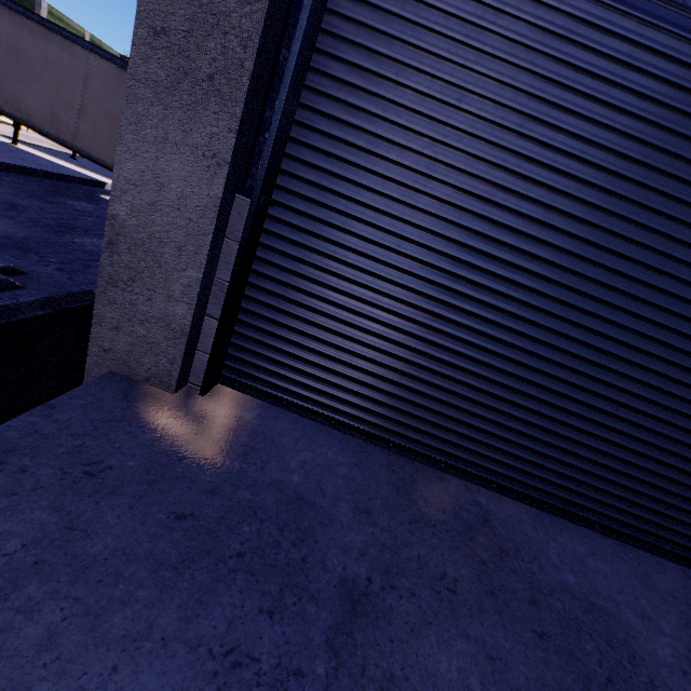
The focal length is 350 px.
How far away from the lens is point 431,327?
8.61 ft

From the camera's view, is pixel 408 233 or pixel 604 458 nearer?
pixel 408 233

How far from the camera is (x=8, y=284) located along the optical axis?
2.12 m

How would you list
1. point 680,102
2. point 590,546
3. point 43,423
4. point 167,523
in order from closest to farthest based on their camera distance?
1. point 167,523
2. point 43,423
3. point 680,102
4. point 590,546

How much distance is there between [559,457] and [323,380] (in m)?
2.04

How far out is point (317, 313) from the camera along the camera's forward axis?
268cm

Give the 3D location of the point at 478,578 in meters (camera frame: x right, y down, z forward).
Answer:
(0.80, 1.40, 2.07)

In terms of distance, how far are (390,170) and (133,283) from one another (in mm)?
1906

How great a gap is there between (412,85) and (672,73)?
59.2 inches

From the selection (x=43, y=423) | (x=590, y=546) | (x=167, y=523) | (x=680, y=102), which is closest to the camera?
(x=167, y=523)

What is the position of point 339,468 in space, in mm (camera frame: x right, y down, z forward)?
(-43, 894, 2521)

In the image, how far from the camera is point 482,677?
156 cm

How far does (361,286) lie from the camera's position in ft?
8.47

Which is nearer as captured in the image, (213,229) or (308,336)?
(213,229)

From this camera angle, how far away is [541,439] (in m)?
2.81

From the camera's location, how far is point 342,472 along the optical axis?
2490mm

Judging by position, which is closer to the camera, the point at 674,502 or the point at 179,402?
the point at 179,402

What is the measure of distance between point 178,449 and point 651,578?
3.66 m

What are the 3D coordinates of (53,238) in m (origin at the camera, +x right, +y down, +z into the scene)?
(-6.35, -2.34, 7.51)

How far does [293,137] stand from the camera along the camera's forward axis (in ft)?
7.65

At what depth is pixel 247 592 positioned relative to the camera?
1527mm

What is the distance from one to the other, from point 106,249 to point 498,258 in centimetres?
267

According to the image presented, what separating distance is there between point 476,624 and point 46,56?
1505cm
